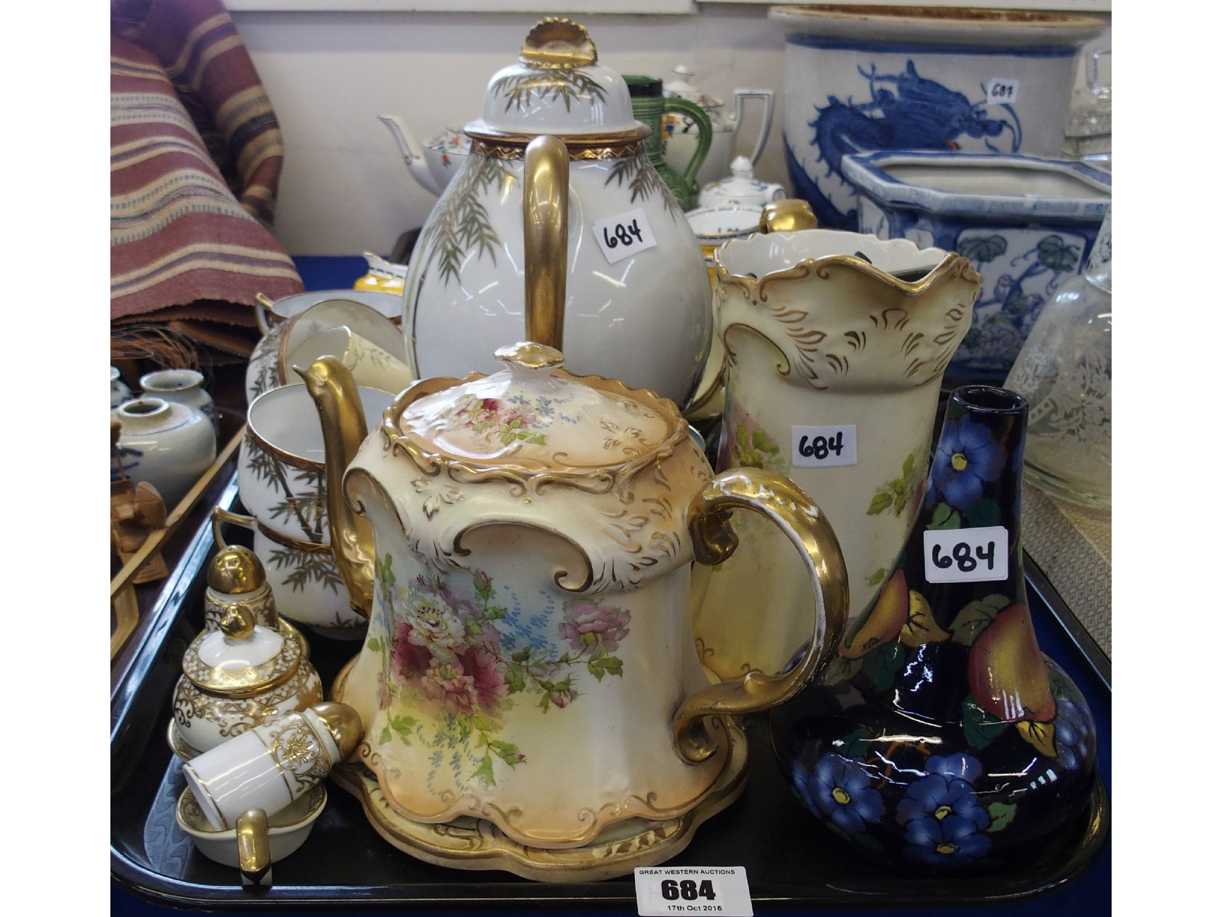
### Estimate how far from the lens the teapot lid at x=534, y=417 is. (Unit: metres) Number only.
0.615

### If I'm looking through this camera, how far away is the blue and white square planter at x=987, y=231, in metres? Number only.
0.983

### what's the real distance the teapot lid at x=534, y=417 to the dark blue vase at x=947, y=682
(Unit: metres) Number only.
0.189

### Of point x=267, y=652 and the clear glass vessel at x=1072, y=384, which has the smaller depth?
point x=267, y=652

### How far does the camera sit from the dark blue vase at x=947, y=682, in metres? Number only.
0.612

